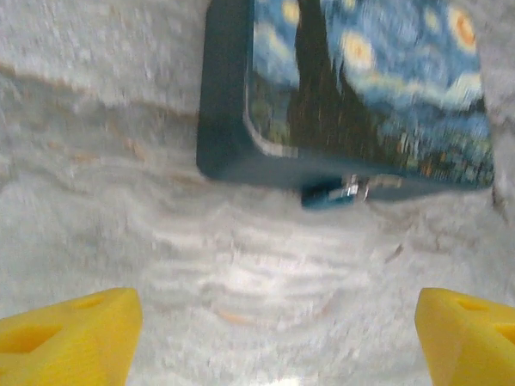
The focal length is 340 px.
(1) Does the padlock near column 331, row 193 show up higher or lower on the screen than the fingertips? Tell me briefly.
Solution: The padlock near column 331, row 193 is higher in the picture.
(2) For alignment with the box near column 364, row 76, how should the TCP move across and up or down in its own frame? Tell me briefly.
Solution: About 43 mm right and 46 mm up.
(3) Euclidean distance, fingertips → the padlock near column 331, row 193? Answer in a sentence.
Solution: The fingertips are 117 mm from the padlock near column 331, row 193.
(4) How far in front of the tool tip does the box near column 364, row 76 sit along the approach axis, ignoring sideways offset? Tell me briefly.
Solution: Estimated 106 mm.
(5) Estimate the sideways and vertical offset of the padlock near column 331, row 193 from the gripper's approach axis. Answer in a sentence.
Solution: The alignment correction needed for the padlock near column 331, row 193 in the tool frame is 32 mm right and 23 mm down.
